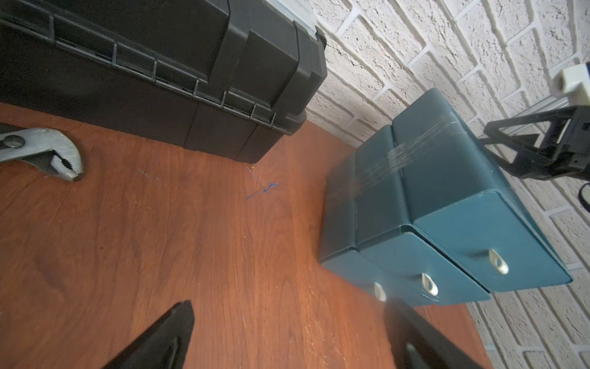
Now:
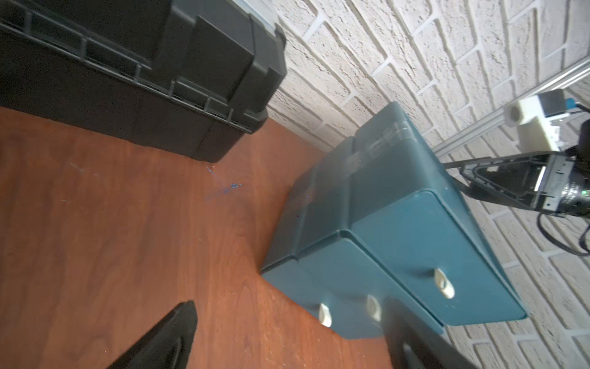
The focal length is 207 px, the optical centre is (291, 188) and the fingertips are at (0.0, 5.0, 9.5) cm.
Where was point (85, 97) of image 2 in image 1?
[151, 111]
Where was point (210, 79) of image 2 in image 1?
[257, 87]
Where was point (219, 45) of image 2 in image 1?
[267, 55]
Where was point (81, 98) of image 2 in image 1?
[148, 112]
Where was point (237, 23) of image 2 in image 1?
[283, 32]
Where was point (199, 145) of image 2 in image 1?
[242, 148]
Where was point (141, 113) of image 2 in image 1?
[194, 122]
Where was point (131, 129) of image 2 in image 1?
[184, 136]
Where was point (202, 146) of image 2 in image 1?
[245, 149]
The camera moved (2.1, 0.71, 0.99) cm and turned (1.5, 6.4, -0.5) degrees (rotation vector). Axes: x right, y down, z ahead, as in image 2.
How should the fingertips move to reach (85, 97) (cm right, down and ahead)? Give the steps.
Match in image 1: (151, 111)
Lens distortion: small
Without the rotation = (151, 111) rotated by (-1.5, -6.4, 0.5) degrees = (117, 109)
Disparity in x = 117 - 85 = 32 px
Pixels from centre = 117 - 291 = -174 px
Depth = (focal length * move right - pixels from centre * move ahead) / disparity = (207 * 2.1 - (-174) * 0.99) / 32 = (434.7 - (-172.26)) / 32 = 606.96 / 32 = 19.0 cm
Right of the camera ~ -18.9 cm
Down from the camera ~ -7.9 cm
Offset = (right, down, depth) - fingertips = (-18.9, -7.9, 19.0) - (0.0, 5.0, 9.5) = (-18.9, -12.9, 9.5) cm
Between the fingers? no
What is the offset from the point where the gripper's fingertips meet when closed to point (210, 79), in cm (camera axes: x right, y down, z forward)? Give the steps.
Match in image 1: (257, 87)
Lens distortion: small
Without the rotation = (257, 87) rotated by (-1.5, -6.4, 0.5) degrees = (234, 91)
Disparity in x = 234 - 210 = 24 px
Pixels from centre = 234 - 291 = -57 px
Depth = (focal length * move right - pixels from centre * move ahead) / disparity = (207 * 2.1 - (-57) * 0.99) / 24 = (434.7 - (-56.43)) / 24 = 491.13 / 24 = 20.5 cm
Right of the camera ~ -8.0 cm
Down from the camera ~ -10.1 cm
Offset = (right, down, depth) - fingertips = (-8.0, -10.1, 20.5) - (0.0, 5.0, 9.5) = (-8.0, -15.1, 11.0) cm
Between the fingers? no
